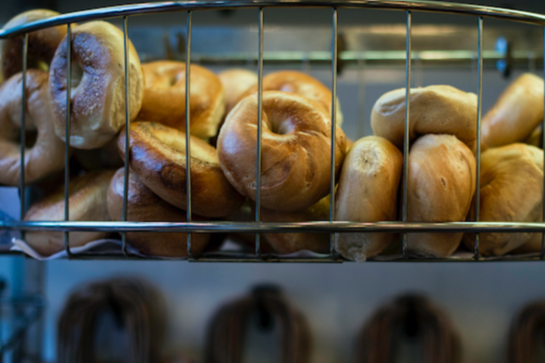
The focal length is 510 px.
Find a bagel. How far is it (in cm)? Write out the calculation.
Location: (280, 150)
Endpoints: (224, 122), (330, 175)
Apparent size = √((330 - 224)² + (175 - 122)²) = 119 px
Real size ≈ 10.7 cm
Depth = focal length × real size / apparent size = 510 × 10.7 / 119 = 45.9 cm
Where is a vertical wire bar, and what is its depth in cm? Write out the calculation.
Location: (258, 117)
Endpoints: (256, 254), (260, 7)
Apparent size = √((260 - 256)² + (254 - 7)²) = 247 px
Real size ≈ 21.0 cm
Depth = focal length × real size / apparent size = 510 × 21.0 / 247 = 43.4 cm
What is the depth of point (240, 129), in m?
0.458
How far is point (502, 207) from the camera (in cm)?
49.3
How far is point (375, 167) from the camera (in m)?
0.458
